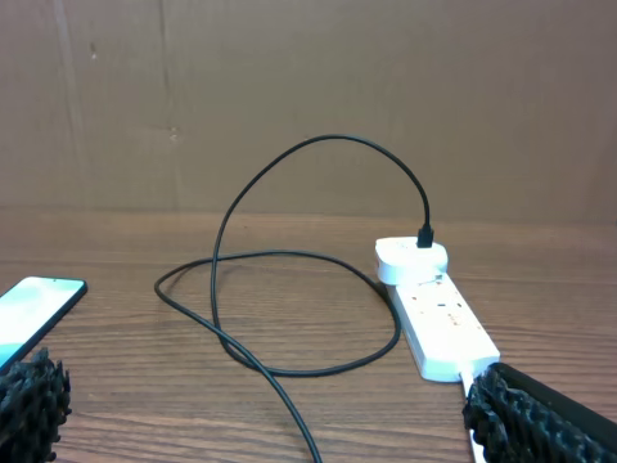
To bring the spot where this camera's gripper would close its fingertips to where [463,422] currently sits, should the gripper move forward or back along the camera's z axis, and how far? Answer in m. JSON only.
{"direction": "forward", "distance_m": 0.217}

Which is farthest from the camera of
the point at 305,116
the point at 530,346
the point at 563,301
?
the point at 305,116

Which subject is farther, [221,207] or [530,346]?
[221,207]

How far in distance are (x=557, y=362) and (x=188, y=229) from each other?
0.449 meters

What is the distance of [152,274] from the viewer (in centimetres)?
46.6

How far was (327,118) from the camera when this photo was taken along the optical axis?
1.913ft

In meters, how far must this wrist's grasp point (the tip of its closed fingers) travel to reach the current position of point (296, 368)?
0.268

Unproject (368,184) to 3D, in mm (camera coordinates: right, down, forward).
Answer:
(87, -69, 624)

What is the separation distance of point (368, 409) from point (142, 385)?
177mm

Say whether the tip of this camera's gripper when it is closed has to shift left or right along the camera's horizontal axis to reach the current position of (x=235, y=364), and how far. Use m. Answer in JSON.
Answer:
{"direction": "left", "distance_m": 0.055}

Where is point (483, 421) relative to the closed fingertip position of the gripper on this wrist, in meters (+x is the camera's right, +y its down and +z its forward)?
(0.047, 0.009, 0.003)

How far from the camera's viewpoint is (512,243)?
1.900 feet

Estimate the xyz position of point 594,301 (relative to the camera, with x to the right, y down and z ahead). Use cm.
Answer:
(30.3, 7.4, 46.3)

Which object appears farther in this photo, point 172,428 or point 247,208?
point 247,208

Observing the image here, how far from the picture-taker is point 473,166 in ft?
2.020

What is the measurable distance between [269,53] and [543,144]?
1.312 feet

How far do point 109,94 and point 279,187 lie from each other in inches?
10.71

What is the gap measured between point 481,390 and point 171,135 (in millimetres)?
570

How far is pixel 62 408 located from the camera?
88mm

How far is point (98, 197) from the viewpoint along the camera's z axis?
62.4 centimetres

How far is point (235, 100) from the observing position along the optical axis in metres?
0.570

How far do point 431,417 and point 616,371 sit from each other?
0.180 metres

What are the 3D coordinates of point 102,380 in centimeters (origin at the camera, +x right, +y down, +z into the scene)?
(-16.7, 12.0, 32.4)

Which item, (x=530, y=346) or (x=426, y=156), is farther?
(x=426, y=156)

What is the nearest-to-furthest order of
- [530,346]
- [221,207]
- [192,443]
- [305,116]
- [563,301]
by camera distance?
[192,443] → [530,346] → [563,301] → [305,116] → [221,207]

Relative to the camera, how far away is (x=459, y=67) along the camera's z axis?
55.9 cm

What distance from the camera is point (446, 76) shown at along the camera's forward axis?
1.848ft
